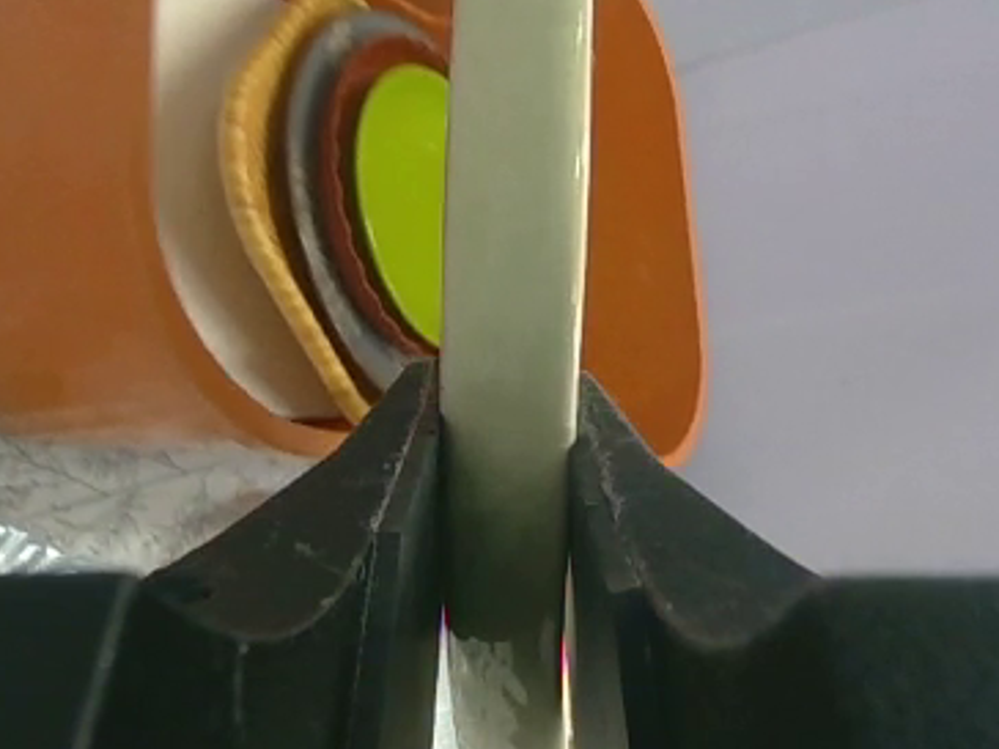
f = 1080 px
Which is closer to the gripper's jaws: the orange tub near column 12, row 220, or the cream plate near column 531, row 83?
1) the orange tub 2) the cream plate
2
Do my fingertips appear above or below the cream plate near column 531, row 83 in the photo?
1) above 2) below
2
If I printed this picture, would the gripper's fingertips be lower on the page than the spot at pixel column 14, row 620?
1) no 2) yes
1
